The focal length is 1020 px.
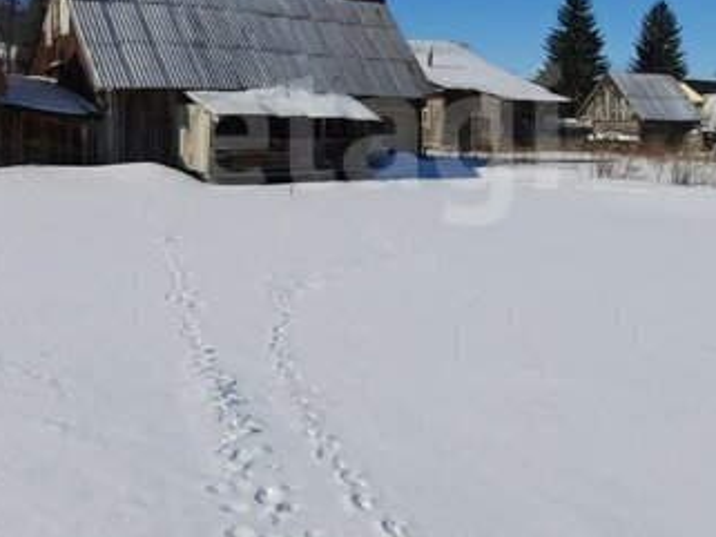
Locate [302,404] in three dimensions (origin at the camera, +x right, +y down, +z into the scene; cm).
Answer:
(-28, 68, 517)

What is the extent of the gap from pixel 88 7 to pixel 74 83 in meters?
1.86

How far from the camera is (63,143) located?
74.6 feet

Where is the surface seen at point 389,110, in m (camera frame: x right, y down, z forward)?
(0.84, -4.29, 27.39)

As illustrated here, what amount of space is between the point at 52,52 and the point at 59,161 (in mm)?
4324

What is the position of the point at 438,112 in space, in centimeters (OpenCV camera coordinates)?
(326, -636, 4118)

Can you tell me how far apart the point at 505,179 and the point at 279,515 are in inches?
761

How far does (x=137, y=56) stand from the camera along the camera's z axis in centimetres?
2302

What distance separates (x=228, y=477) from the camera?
413 cm

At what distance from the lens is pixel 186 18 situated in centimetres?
2492

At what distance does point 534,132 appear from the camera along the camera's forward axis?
1703 inches

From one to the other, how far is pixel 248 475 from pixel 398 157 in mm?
23144

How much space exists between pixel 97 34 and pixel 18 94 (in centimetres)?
220

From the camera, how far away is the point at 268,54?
25362 millimetres

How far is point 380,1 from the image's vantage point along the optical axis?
29872 millimetres

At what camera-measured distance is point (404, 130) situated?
2775 cm

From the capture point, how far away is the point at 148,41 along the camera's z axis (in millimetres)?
23559

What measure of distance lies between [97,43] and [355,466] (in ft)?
66.6
